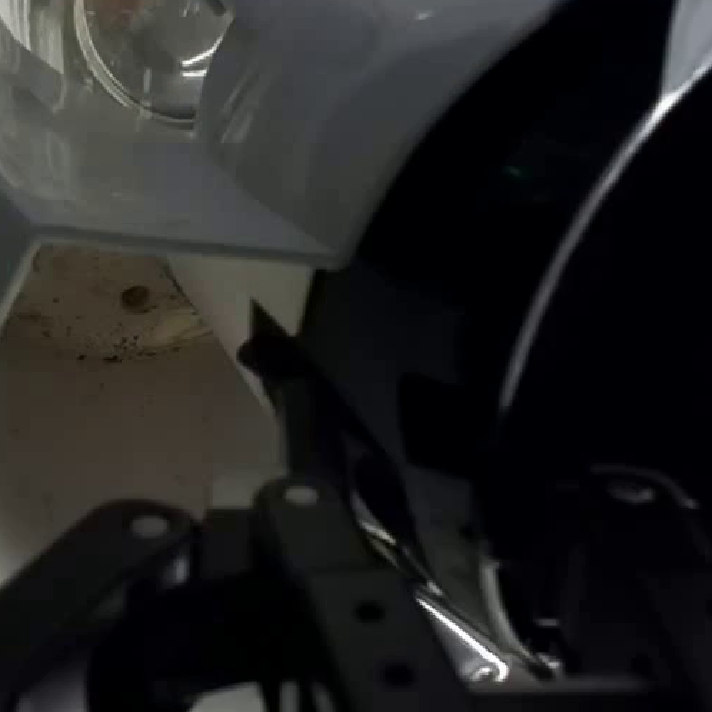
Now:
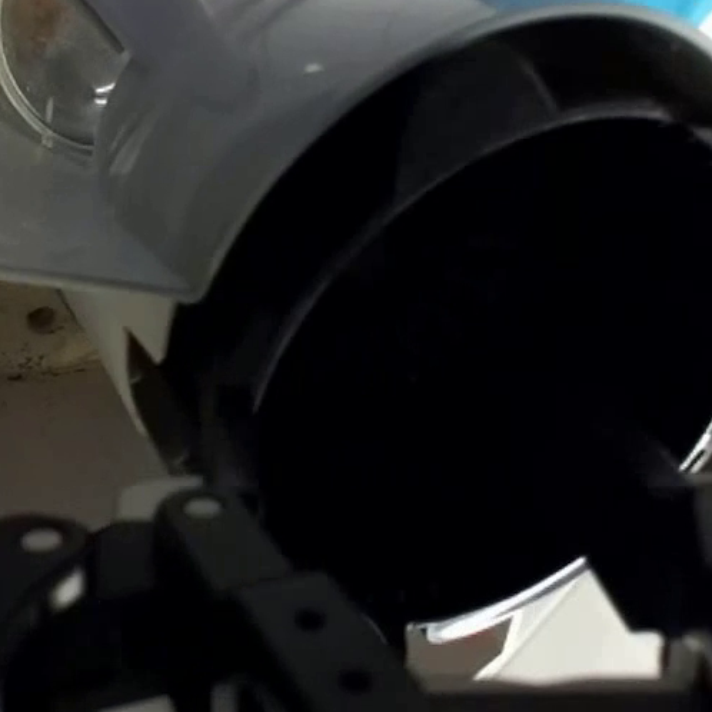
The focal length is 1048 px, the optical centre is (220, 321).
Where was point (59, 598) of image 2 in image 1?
on the gripper
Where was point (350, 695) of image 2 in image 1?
on the gripper
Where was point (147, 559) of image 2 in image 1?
on the gripper
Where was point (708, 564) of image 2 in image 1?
on the gripper
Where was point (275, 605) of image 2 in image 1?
on the gripper
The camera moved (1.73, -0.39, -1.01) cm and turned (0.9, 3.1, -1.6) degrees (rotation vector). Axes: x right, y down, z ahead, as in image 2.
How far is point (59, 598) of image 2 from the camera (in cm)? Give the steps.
Same point in image 1: it moves with the camera, so can't triangulate
Depth ≈ 11.0 cm
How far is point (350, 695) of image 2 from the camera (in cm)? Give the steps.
Same point in image 1: it moves with the camera, so can't triangulate
Depth ≈ 8.6 cm
